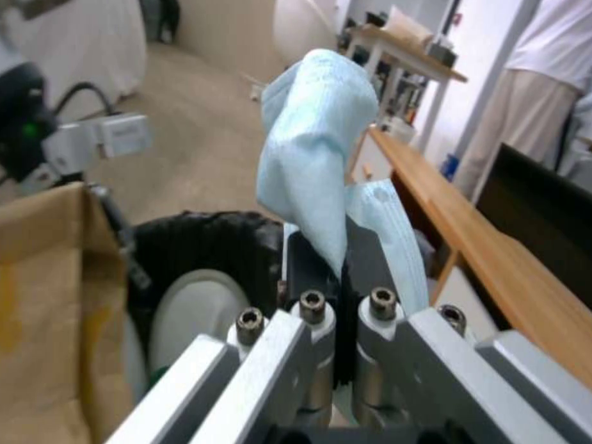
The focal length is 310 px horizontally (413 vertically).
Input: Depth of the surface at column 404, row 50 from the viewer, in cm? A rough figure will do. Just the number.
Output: 201
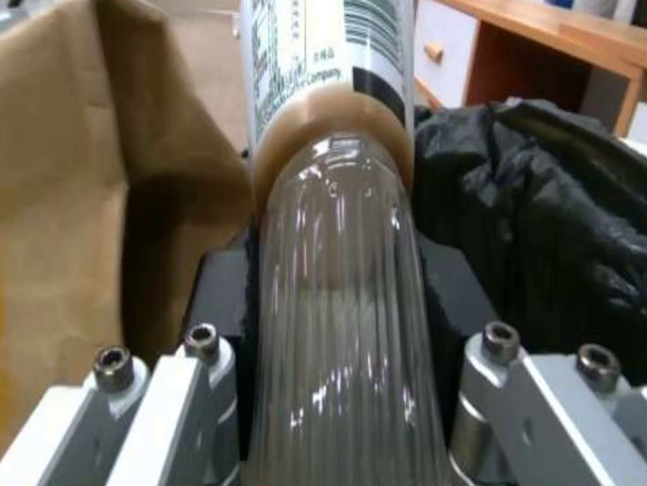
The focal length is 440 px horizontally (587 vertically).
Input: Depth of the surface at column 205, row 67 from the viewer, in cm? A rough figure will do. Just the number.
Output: 211
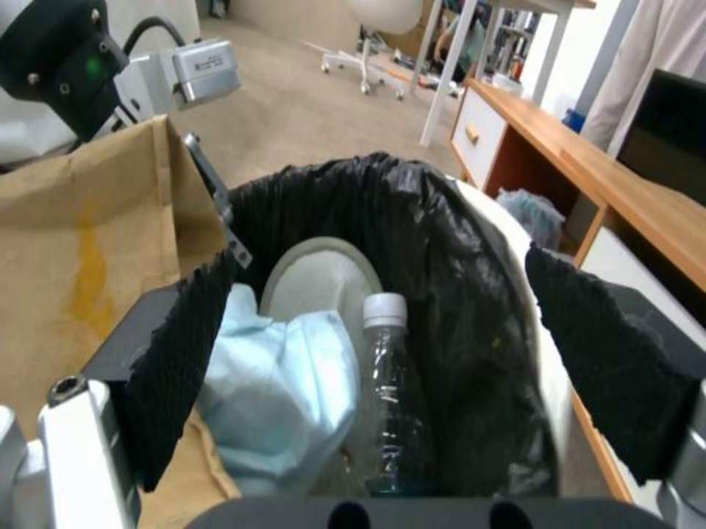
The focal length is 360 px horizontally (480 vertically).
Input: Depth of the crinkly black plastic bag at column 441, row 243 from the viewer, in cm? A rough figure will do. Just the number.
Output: 21
